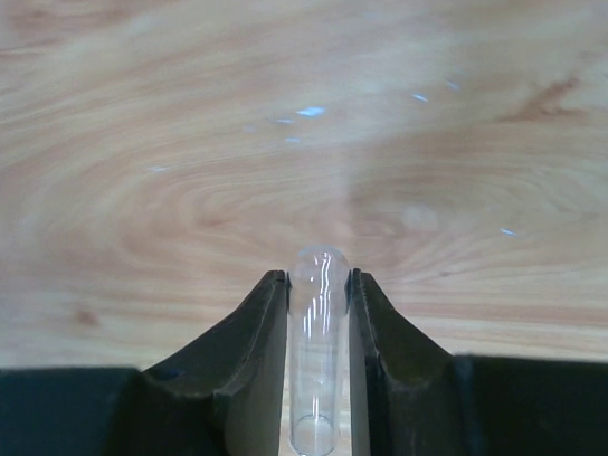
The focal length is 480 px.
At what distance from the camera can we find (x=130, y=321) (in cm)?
26.8

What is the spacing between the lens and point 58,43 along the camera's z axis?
0.199m

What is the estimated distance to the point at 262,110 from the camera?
17.6cm

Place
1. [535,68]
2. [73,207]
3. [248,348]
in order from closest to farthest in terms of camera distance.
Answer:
[248,348], [535,68], [73,207]

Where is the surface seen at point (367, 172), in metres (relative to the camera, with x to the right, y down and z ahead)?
(0.023, -0.020, 0.171)

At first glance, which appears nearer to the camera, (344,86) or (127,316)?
(344,86)

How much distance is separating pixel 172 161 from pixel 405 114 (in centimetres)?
10.1

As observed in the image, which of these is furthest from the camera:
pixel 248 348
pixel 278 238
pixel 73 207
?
pixel 73 207

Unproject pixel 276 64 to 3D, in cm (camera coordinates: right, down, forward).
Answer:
(-0.9, -5.6, 16.5)

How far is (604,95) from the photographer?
0.131 meters

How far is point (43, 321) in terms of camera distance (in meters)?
0.306

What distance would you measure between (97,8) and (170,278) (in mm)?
123

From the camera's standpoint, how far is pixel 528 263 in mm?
162

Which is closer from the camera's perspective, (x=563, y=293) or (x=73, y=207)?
(x=563, y=293)

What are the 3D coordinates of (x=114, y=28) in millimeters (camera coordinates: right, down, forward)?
(-73, -77, 185)

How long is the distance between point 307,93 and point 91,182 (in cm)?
12.3

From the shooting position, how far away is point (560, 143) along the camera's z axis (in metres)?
0.141

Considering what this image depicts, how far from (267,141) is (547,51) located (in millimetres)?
97

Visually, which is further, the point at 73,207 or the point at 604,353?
the point at 73,207

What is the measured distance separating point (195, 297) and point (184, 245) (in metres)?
0.030

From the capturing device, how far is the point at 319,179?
18.0cm

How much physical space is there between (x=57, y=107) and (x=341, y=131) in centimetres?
13.3

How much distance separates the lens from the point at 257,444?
9.3 centimetres
